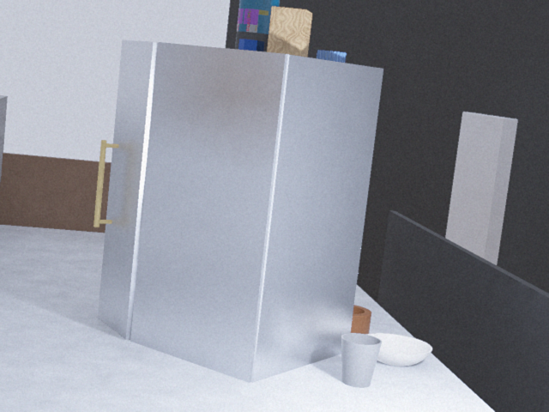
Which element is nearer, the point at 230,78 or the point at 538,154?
the point at 230,78

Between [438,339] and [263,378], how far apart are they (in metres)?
0.964

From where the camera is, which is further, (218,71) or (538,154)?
(538,154)

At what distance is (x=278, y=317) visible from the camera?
1653mm

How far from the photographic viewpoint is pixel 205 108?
5.414 feet

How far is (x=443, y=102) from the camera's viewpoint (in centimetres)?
564.2

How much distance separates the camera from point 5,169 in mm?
2783

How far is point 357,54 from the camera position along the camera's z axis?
619.1 cm

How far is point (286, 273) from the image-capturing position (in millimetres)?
1650

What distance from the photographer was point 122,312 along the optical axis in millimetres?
1800

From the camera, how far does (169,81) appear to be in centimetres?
169.7

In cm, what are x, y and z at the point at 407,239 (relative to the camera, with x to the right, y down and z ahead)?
(39.6, 9.9, 282.4)

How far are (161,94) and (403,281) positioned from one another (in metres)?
1.329

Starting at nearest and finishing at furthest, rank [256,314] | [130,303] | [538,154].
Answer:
1. [256,314]
2. [130,303]
3. [538,154]

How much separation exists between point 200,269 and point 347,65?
0.449 metres

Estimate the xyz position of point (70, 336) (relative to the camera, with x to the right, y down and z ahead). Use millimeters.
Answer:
(-382, 244, 1774)

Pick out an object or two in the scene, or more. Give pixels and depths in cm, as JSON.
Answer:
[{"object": "block", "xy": [289, 31], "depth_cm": 161.3}, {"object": "bowl", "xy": [401, 347], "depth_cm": 189.6}]

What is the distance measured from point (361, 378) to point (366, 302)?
2.221 feet
